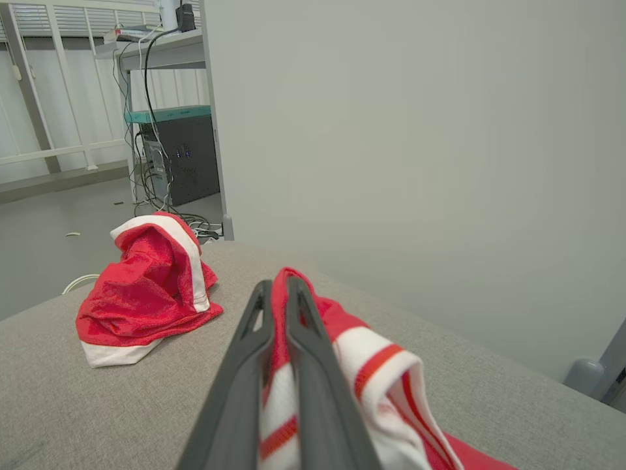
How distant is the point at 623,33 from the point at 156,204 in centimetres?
193.1

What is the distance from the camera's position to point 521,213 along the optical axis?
0.534 m

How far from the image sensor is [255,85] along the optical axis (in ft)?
2.630

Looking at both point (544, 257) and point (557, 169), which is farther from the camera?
point (544, 257)

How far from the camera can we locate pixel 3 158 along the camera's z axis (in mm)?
1943

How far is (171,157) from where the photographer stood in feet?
5.618

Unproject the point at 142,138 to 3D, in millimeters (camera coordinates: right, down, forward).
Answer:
(-932, -531, 1703)

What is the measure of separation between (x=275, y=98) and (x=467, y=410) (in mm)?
721

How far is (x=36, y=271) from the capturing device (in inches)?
47.05

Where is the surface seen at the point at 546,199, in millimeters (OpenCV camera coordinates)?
(338, -51, 509)

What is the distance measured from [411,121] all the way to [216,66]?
564 millimetres

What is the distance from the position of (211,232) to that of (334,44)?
3.161 ft

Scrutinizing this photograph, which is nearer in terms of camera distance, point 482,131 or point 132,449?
point 132,449

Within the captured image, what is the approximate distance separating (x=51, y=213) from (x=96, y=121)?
0.926m

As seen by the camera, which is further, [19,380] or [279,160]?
[279,160]

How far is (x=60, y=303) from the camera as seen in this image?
406mm

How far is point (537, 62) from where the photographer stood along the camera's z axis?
0.471 m

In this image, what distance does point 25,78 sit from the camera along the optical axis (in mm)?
1925

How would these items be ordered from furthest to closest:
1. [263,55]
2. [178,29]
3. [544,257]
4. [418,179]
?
1. [178,29]
2. [263,55]
3. [418,179]
4. [544,257]

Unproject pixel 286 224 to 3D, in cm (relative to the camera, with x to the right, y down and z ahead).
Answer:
(-7.6, -2.7, 89.2)

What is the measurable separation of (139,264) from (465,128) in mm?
519

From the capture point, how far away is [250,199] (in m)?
0.964

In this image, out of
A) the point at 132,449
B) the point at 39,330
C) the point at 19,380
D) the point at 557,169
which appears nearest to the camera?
the point at 132,449
